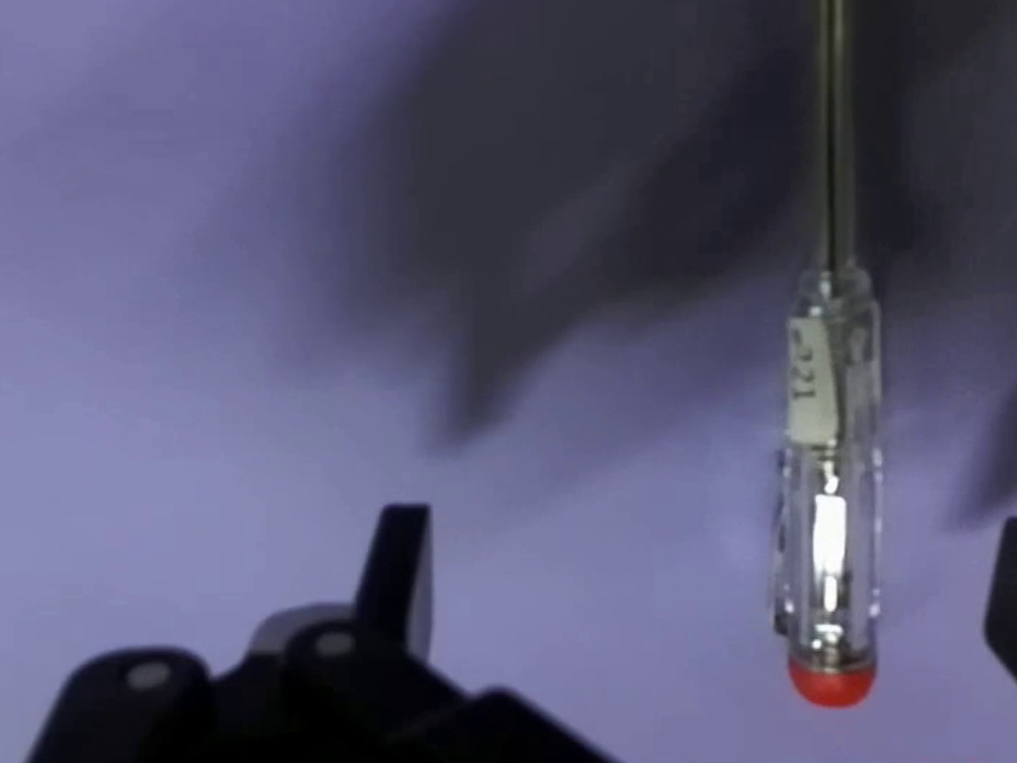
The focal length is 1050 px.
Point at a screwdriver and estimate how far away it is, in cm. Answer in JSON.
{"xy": [830, 482], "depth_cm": 17.3}
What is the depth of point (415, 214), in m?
0.173
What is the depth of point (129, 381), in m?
0.193
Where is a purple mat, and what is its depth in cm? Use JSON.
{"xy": [33, 268], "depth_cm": 18.7}
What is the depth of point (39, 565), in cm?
21.2
